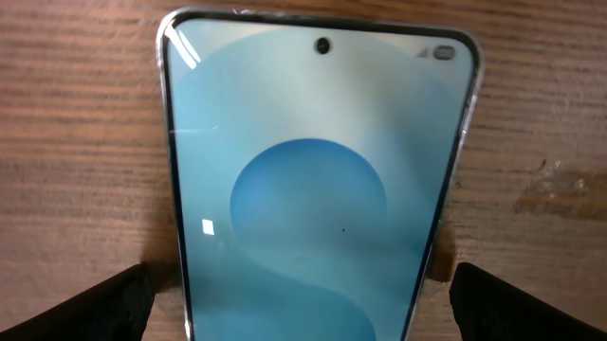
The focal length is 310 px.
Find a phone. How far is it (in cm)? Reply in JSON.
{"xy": [319, 105], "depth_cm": 7.8}
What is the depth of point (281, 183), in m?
0.09
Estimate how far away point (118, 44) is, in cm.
7.3
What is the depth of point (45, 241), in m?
0.09
